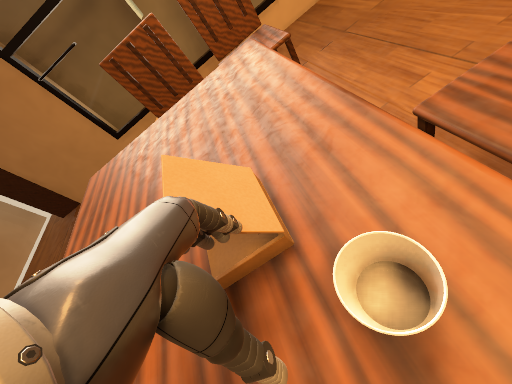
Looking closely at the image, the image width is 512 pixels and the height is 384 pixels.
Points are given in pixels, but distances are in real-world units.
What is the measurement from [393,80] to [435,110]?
0.931 metres

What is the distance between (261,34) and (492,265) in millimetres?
1908

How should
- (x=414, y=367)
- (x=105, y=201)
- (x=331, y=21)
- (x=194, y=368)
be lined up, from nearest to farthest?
(x=414, y=367)
(x=194, y=368)
(x=105, y=201)
(x=331, y=21)

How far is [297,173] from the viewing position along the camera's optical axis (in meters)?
0.369

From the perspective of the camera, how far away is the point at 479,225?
0.216 meters

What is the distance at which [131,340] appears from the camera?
64 mm

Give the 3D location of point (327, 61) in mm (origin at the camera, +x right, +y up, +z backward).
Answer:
(593, 1082, -1839)

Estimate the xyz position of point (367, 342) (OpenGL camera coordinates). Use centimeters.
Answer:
(10.8, -14.6, -21.5)

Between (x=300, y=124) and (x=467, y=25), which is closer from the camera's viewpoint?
(x=300, y=124)

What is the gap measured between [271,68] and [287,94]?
6.30 inches

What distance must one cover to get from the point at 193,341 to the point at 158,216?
2.23 inches

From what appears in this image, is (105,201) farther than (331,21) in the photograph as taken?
No

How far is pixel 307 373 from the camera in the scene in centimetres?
22.7

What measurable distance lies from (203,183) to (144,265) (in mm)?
216

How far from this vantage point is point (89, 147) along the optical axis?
2.778 meters

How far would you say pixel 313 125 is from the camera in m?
0.408

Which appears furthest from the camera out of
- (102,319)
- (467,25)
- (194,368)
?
(467,25)

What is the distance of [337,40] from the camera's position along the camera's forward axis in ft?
6.304

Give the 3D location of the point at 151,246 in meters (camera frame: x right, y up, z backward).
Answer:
(-0.042, -0.022, -0.089)

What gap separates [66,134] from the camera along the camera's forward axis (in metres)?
2.604

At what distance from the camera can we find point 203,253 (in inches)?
15.24

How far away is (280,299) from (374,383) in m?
0.116

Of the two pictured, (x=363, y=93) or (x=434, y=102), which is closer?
(x=434, y=102)
